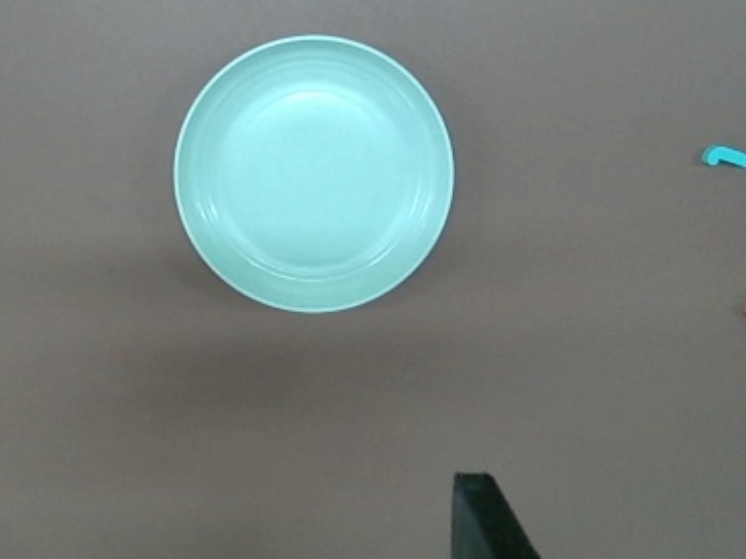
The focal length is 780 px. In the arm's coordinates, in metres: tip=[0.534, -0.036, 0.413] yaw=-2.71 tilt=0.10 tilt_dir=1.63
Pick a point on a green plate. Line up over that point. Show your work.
Green plate: pixel (314, 167)
Going straight down, the gripper lands at: (280, 180)
Gap right in the picture ~ 0.026 m
Gap up in the picture ~ 0.009 m
Picture right, in the arm's axes = (cos(yaw), sin(yaw)) = (cos(-2.71), sin(-2.71)) = (-0.908, -0.418)
Picture up, in the arm's axes = (-sin(yaw), cos(yaw)) = (0.418, -0.908)
Move = gap right * picture right + gap up * picture up = 0.026 * (-0.908, -0.418) + 0.009 * (0.418, -0.908) = (-0.020, -0.019) m
Target = tip + move = (0.534, -0.036) + (-0.020, -0.019) = (0.514, -0.055) m
Length of the move = sqrt((-0.020)**2 + (-0.019)**2) = 0.028 m
Already lined up (within 0.02 m)? 0.028 >= 0.02, so no
